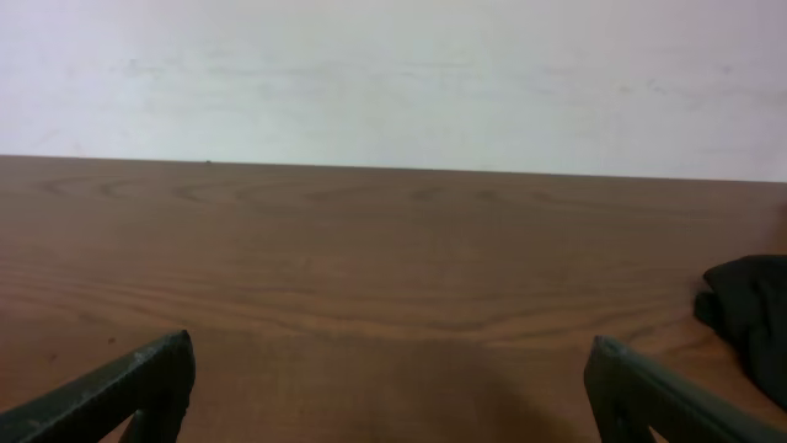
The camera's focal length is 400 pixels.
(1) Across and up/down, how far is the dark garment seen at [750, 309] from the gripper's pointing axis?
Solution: Right by 28.2 cm, then down by 12.1 cm.
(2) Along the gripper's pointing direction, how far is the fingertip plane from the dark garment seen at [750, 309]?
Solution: 18.3 cm.
